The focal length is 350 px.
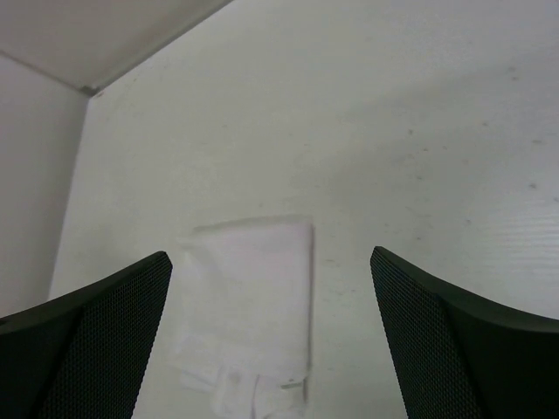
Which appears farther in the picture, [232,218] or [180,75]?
[180,75]

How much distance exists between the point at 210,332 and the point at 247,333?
0.053 metres

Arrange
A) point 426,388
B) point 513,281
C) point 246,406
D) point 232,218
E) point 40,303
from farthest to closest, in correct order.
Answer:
point 40,303
point 232,218
point 246,406
point 513,281
point 426,388

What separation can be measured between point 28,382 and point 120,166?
57.8cm

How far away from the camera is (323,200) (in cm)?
31.6

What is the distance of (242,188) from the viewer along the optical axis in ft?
1.265

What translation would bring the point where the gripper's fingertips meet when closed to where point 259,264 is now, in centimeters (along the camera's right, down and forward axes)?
(-1.6, 3.2, 19.5)

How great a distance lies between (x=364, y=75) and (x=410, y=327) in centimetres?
27.0

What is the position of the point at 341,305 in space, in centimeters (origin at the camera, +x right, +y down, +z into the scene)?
(5.0, 7.6, 28.1)

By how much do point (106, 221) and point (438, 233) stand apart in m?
0.523

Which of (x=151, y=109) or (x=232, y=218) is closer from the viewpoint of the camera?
(x=232, y=218)

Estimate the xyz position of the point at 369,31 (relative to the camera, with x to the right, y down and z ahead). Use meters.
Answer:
(0.085, -0.174, 0.327)

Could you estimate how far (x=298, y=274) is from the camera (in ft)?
1.031

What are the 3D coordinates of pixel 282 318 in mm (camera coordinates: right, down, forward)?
(1, 96, 313)

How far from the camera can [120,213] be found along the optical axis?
0.553m

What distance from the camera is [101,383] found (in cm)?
9.5

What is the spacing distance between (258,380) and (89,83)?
2.513 ft

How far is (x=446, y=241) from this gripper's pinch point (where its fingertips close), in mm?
154

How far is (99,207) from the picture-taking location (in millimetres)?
607

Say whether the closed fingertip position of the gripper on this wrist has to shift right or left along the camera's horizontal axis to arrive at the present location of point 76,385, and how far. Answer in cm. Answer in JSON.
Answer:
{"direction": "left", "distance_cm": 4.5}

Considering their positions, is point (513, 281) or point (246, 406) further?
point (246, 406)

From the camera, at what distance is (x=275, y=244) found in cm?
33.8

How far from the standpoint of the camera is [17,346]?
0.215ft

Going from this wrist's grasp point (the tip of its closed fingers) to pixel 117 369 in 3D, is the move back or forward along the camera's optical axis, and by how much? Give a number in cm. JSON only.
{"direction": "back", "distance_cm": 4.6}

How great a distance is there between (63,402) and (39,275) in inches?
30.71

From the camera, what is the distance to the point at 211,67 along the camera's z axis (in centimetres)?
48.3

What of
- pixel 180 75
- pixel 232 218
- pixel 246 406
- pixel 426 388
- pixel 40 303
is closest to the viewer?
pixel 426 388
